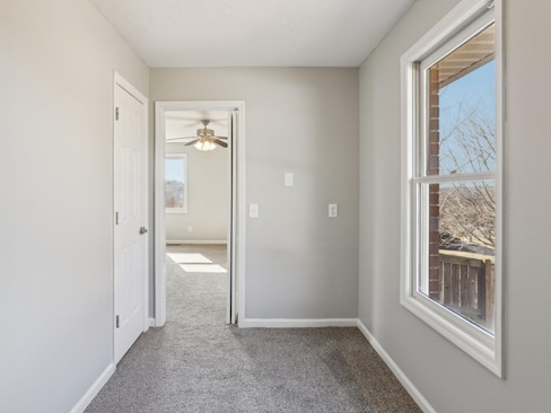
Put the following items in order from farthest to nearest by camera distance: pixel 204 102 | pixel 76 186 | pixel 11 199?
pixel 204 102 > pixel 76 186 > pixel 11 199

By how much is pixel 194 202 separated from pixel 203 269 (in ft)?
9.00

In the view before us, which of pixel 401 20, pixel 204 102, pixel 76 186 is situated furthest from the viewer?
pixel 204 102

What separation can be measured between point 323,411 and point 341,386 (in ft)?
0.98

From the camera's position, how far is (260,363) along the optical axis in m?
2.57

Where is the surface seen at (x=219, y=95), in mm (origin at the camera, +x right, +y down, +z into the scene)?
(-523, -1033, 3115)

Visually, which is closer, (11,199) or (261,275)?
(11,199)

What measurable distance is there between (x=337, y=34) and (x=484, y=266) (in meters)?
1.81

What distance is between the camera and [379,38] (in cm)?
260

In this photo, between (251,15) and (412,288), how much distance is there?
2038mm

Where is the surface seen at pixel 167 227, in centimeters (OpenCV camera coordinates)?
(-250, 47, 776)

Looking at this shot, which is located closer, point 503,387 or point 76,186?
point 503,387

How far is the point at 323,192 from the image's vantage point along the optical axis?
323 centimetres

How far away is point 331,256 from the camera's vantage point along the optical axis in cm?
326

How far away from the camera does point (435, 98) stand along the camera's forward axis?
2.10 meters

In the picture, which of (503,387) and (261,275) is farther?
(261,275)

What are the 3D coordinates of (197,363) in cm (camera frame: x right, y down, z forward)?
(-58, 116, 253)

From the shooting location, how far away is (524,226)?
1.33m

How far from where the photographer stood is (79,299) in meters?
1.90

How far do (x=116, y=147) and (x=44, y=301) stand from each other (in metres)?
1.20

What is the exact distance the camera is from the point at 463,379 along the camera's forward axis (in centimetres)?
171

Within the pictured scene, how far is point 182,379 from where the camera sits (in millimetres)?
2315

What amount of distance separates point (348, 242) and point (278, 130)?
1225mm
